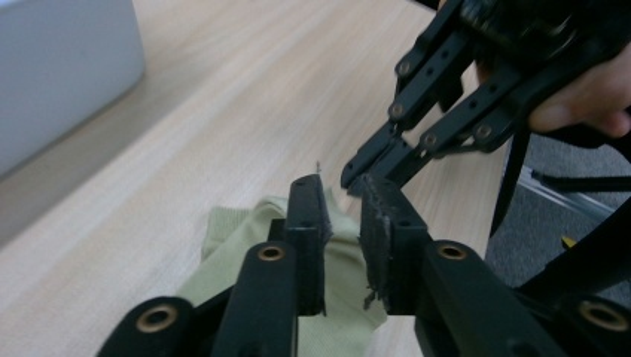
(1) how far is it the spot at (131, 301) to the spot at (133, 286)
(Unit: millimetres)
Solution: approx. 7 millimetres
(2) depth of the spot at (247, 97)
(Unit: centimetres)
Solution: approx. 22.8 centimetres
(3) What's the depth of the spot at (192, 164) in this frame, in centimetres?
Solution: approx. 19.0 centimetres
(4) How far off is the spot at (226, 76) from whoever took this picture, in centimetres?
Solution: approx. 23.4 centimetres
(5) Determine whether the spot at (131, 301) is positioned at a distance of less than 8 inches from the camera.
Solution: yes
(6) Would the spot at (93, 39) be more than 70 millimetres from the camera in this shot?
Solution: yes
